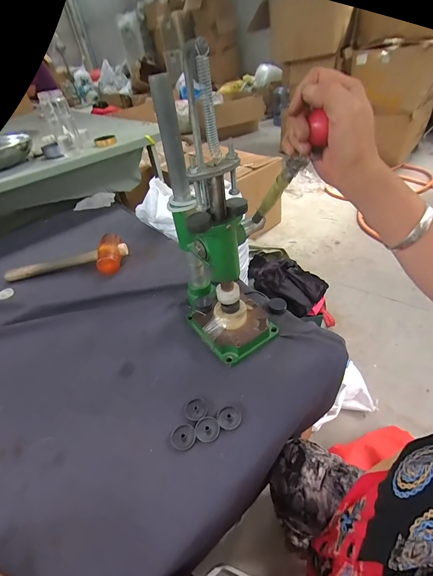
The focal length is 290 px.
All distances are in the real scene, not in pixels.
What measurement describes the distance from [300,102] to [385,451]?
0.780 m

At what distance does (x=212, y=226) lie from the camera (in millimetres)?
382

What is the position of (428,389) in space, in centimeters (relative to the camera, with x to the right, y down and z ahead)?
(67.0, 32.0, 91.2)

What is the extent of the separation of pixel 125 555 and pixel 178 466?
10.0 cm

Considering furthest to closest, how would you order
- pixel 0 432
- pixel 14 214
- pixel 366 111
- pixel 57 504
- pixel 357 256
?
pixel 357 256 → pixel 14 214 → pixel 0 432 → pixel 57 504 → pixel 366 111

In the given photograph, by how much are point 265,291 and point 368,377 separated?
426 mm

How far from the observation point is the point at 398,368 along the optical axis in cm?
97.5

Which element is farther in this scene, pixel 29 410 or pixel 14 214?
pixel 14 214

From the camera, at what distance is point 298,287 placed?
1010 mm

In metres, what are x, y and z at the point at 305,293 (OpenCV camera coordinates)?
(0.312, 0.019, 1.008)

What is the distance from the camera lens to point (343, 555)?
0.309 m

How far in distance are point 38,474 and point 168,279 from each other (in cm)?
39.9

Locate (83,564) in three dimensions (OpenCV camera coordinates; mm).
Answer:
(-143, 299, 311)

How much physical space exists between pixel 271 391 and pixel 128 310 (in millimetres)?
332

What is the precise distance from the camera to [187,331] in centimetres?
54.4

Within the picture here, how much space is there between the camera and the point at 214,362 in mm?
482

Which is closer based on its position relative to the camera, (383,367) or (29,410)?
(29,410)

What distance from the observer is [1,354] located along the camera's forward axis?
539 mm

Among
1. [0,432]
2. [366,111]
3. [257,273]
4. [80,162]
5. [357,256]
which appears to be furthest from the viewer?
[357,256]

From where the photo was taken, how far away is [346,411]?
2.863 ft

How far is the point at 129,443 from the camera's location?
0.402 metres

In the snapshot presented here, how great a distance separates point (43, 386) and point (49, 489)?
0.172 m

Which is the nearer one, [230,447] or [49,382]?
[230,447]
